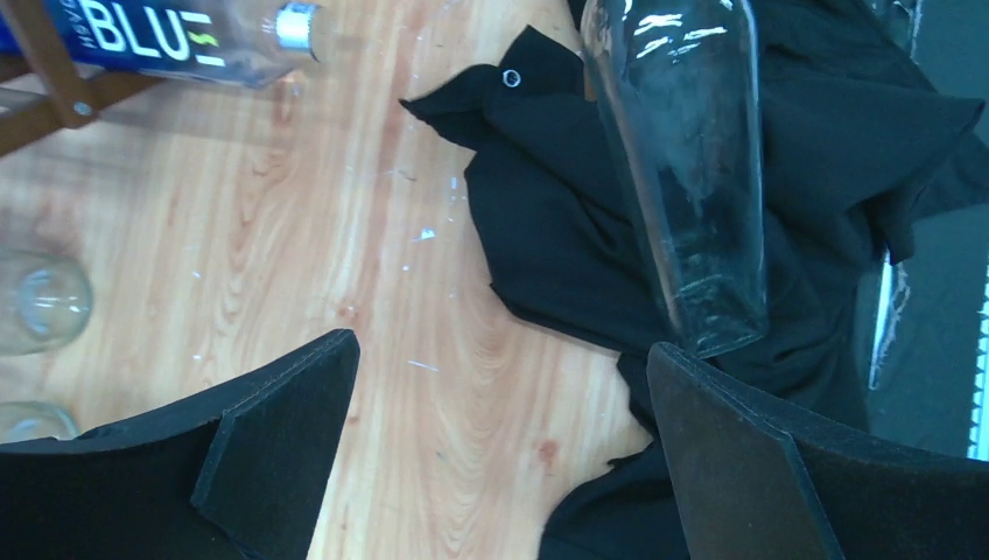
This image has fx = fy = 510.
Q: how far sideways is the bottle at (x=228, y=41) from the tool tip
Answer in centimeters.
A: left: 17.0
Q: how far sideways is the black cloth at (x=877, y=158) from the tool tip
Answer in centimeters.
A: right: 18.2
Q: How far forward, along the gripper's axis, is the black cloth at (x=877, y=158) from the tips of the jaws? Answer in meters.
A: 0.127
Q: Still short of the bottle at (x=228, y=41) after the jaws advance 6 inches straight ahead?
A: Yep
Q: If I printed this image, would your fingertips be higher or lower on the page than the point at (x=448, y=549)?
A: Higher
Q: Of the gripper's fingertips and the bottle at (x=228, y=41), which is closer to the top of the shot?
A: The bottle at (x=228, y=41)
